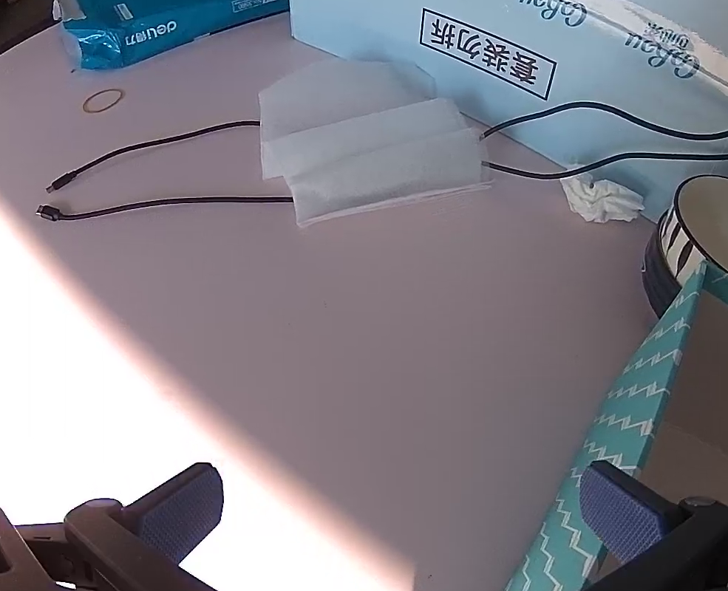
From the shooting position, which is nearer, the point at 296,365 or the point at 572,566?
the point at 572,566

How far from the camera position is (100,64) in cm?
50.8

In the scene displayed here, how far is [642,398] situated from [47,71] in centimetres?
67.1

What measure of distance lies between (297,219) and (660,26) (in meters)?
0.276

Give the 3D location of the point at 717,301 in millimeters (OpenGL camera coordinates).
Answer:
(156, 0, -210)

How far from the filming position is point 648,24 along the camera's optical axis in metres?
0.294

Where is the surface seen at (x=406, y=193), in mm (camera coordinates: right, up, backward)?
(29, 72, -385)

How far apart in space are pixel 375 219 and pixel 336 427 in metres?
0.153

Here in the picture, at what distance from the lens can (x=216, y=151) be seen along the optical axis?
425mm

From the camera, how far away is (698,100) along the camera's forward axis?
0.985 feet

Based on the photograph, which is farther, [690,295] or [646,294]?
[646,294]

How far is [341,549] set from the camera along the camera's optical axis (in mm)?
245

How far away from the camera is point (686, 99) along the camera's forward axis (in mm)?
307

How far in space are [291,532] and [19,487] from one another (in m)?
0.163

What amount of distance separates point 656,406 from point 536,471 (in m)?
0.116

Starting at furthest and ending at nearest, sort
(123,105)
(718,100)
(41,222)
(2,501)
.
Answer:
(123,105)
(41,222)
(718,100)
(2,501)

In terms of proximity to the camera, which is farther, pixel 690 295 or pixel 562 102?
pixel 562 102

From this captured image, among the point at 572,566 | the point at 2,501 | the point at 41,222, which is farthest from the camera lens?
the point at 41,222

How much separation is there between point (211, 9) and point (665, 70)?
46.6 cm

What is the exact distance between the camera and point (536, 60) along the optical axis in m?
0.377

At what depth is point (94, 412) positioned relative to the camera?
0.287 metres

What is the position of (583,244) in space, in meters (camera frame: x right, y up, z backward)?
(0.153, 0.038, -0.367)

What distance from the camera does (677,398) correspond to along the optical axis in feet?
0.860
